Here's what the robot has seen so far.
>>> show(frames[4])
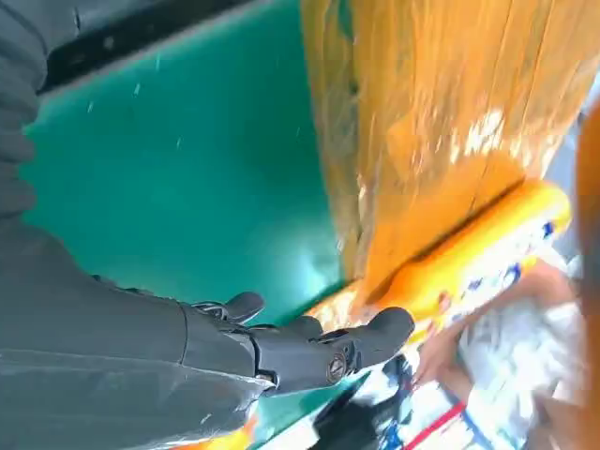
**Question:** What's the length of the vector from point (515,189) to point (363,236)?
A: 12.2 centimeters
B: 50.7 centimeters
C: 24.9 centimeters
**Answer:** C

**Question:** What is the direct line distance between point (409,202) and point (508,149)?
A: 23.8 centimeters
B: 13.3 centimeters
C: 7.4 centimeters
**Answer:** B

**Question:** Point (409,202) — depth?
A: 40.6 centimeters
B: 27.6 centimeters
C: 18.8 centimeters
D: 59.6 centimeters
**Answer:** A

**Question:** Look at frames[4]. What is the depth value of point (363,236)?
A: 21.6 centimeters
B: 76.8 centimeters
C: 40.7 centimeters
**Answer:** C

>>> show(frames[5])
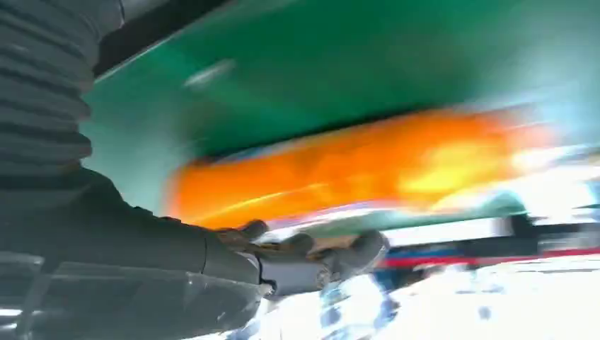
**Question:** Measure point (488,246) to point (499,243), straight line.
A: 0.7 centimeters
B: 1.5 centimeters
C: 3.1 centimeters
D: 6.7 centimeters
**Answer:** C

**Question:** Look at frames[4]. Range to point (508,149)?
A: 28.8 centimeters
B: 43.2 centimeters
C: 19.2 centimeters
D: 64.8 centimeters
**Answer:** B

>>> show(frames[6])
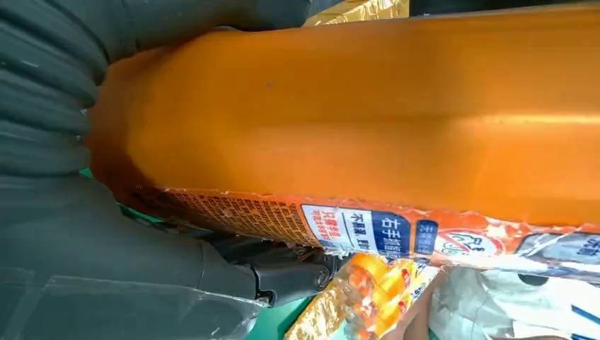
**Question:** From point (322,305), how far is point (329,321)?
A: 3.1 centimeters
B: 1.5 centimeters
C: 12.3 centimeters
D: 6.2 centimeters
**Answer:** D

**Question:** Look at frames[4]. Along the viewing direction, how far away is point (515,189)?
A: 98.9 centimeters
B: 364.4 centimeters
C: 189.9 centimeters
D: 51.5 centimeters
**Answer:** D

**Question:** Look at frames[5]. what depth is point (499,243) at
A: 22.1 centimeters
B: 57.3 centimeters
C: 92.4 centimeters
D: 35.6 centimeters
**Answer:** C

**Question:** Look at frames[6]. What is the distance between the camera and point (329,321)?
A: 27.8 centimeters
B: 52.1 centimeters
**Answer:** B

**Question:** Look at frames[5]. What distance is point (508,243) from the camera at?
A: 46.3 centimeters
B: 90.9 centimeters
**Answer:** B

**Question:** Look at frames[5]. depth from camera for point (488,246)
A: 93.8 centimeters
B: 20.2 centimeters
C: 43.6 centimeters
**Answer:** A

